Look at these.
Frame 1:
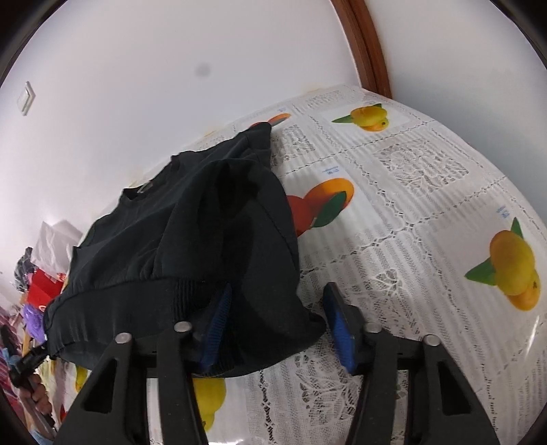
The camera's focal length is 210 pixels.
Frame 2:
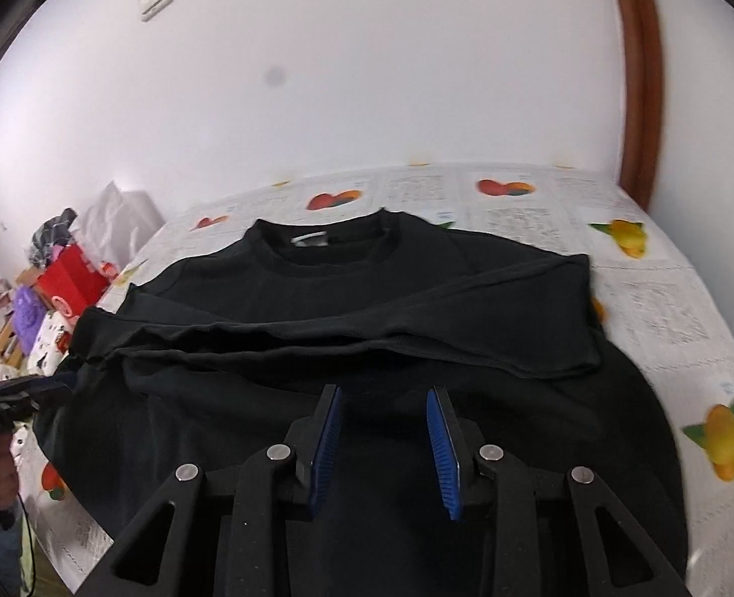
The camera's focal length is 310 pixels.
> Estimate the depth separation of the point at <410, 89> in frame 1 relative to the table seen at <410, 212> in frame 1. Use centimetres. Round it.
15 centimeters.
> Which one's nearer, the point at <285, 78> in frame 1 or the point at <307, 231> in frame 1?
The point at <307, 231> in frame 1.
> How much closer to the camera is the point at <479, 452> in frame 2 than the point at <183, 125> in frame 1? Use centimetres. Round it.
33 centimeters.
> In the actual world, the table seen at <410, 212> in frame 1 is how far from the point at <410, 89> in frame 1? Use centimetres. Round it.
35 centimeters.
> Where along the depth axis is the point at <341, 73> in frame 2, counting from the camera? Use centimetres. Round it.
40 centimeters.
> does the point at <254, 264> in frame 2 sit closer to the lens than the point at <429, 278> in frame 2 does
No.
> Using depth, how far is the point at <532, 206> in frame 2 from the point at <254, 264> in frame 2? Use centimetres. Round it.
33 centimeters.
